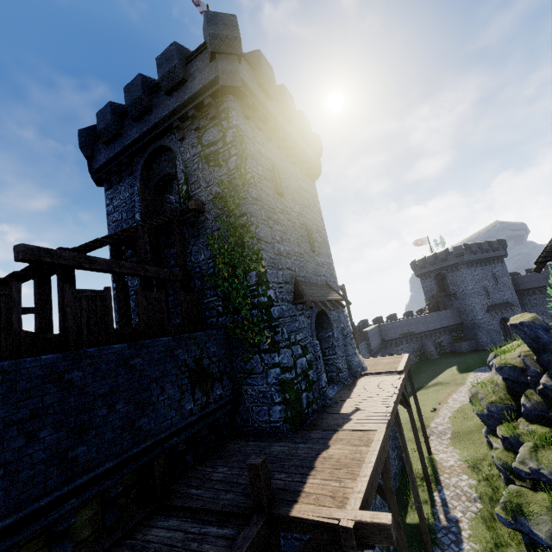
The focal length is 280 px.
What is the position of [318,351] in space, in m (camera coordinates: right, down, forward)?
(1.95, 3.44, 12.59)

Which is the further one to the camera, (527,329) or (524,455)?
(527,329)

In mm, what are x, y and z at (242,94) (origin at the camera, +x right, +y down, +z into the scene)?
(-1474, -8058, 12250)

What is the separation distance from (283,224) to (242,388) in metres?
7.45

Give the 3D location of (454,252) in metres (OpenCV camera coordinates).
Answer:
(29.87, -3.98, 46.28)

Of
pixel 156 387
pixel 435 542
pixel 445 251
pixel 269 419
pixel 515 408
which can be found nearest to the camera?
pixel 156 387

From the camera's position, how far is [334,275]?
18438 millimetres

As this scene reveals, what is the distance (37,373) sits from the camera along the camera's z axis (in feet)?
17.3

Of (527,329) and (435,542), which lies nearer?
(435,542)

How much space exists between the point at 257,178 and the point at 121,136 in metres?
8.74

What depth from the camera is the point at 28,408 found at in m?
5.03

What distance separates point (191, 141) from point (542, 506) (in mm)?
19649

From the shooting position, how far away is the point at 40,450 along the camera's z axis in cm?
504

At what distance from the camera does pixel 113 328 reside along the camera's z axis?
7.79 metres

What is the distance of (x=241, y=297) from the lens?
10695mm

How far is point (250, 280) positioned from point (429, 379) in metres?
34.8

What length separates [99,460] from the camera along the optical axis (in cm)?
587

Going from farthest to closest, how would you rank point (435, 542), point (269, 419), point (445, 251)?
point (445, 251) > point (435, 542) > point (269, 419)

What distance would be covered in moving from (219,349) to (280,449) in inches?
154

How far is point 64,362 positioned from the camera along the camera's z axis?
18.7ft

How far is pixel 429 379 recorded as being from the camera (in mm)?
35812

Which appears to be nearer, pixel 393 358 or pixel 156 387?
pixel 156 387

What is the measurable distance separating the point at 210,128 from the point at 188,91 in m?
2.04
